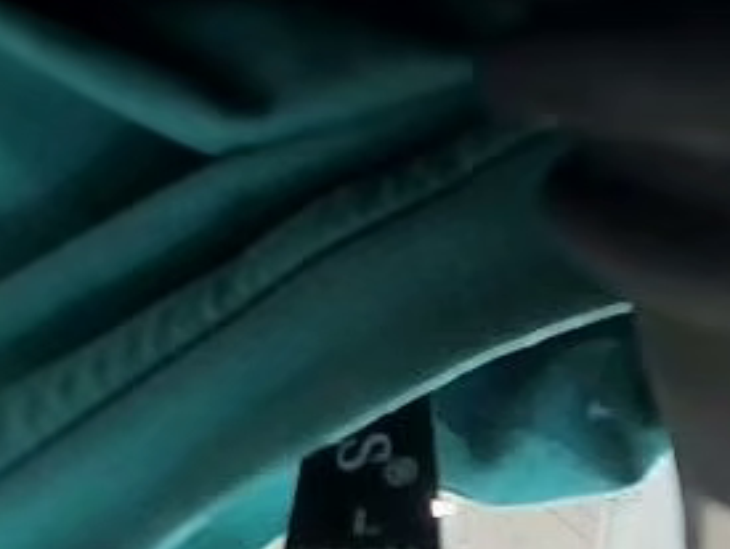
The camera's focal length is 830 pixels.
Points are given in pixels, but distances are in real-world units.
What's the as-the-crow-flies distance from the spot at pixel (723, 332) to the spot at pixel (208, 11)?
approx. 7.0cm
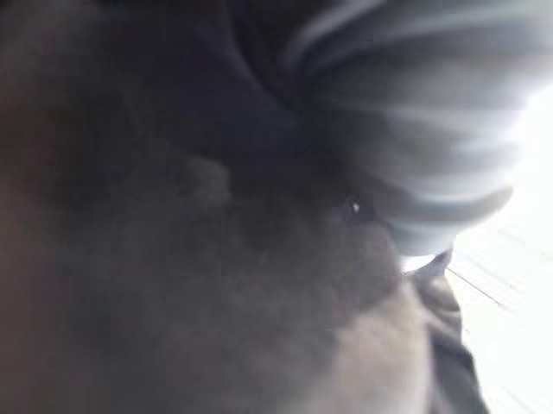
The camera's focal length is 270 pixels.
What's the as-the-crow-flies distance from the spot at pixel (134, 310) to the spot at pixel (38, 45)?
approx. 9.6cm
